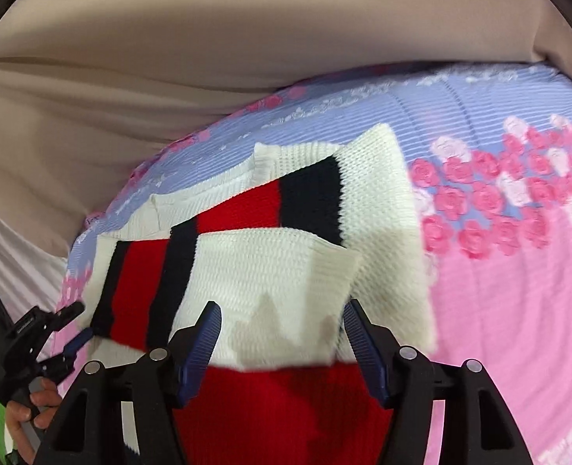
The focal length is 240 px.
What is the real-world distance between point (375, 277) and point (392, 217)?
0.155 ft

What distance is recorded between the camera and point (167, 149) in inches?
18.80

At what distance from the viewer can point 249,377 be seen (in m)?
0.167

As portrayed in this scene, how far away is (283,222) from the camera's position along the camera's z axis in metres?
0.213

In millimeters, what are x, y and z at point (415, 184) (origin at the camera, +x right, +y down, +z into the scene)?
(114, -44, 189)

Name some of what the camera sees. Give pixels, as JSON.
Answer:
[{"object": "ribbed pink bedspread", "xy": [516, 335]}]

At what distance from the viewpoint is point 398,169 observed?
0.588ft

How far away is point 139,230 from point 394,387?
41.5 centimetres

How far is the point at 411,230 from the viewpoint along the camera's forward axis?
0.157 meters

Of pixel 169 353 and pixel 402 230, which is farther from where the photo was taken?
pixel 402 230

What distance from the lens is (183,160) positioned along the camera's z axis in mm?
397

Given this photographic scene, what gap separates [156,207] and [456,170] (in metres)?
0.408

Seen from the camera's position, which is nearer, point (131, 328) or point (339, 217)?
point (339, 217)

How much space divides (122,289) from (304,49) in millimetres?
428

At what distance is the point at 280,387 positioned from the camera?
0.502ft

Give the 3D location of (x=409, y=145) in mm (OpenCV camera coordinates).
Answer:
(123, -88, 206)

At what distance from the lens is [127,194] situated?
478mm
